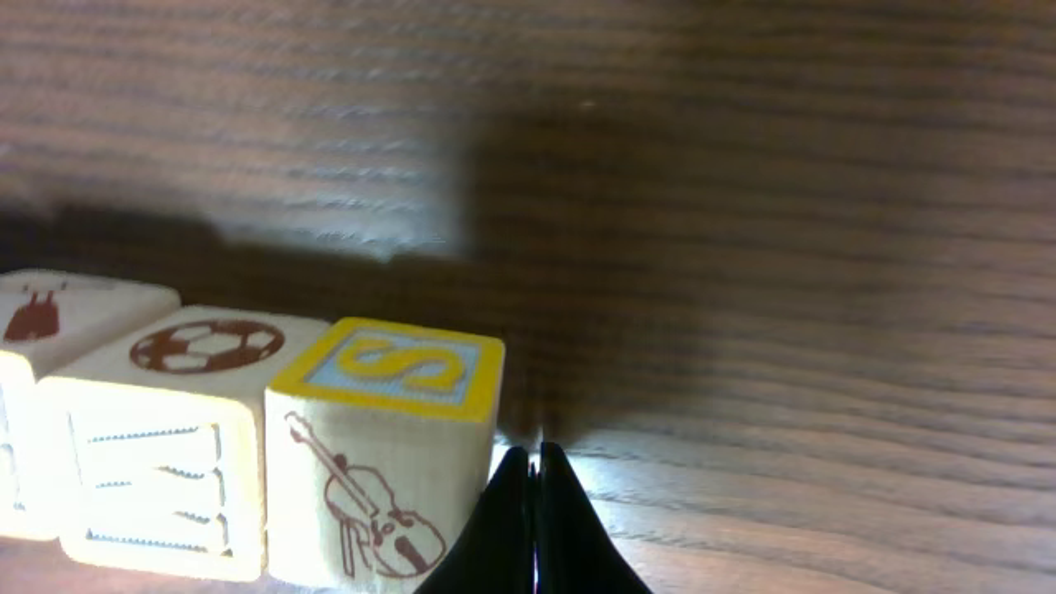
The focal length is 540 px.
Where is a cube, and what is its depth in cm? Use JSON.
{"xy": [383, 401], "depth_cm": 7.3}
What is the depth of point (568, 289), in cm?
9.3
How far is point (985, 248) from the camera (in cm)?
8.8
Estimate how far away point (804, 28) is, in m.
0.080
